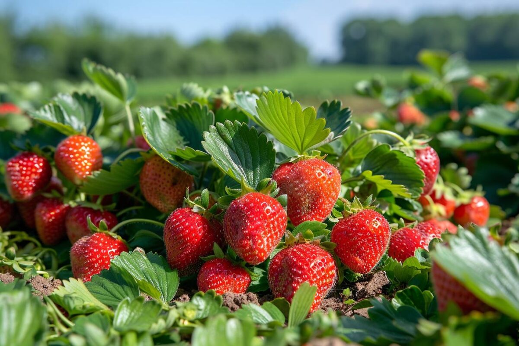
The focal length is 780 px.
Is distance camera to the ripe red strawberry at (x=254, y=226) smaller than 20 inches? yes
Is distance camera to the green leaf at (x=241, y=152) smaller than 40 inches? yes
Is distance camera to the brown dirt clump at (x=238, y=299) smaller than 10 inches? no
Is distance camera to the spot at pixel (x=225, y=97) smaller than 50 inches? yes
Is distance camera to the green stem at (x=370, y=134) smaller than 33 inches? yes
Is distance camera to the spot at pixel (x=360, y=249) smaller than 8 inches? no
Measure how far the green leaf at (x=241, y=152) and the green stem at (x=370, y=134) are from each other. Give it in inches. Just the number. 4.1
